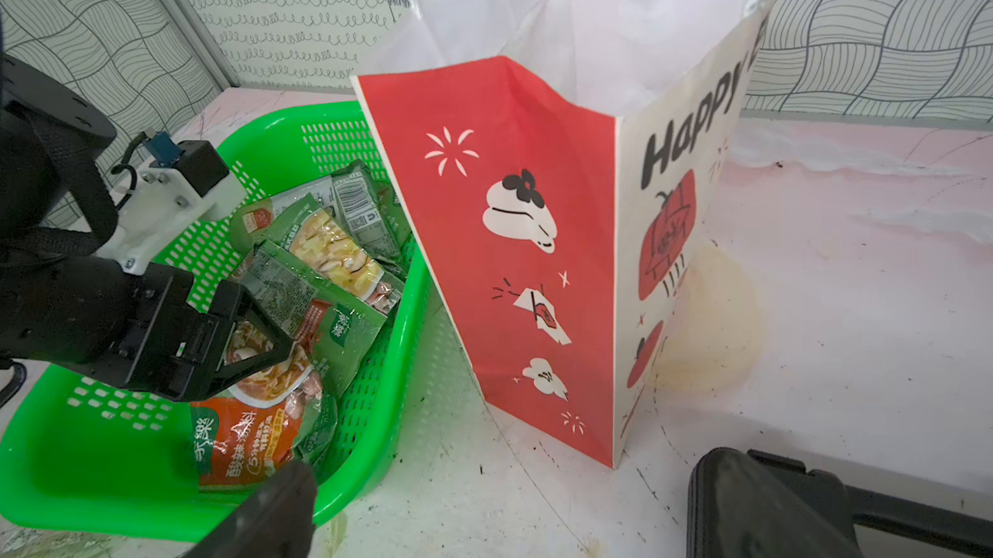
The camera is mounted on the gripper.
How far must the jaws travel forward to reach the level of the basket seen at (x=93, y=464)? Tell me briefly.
12.8 cm forward.
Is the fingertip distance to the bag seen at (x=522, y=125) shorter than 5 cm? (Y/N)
N
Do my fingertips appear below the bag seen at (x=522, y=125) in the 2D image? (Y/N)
Y.
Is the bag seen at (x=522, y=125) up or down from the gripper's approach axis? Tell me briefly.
It's up in the gripper's frame.
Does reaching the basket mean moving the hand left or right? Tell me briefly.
left
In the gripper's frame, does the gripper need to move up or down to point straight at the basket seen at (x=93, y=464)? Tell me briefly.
The gripper should go down.
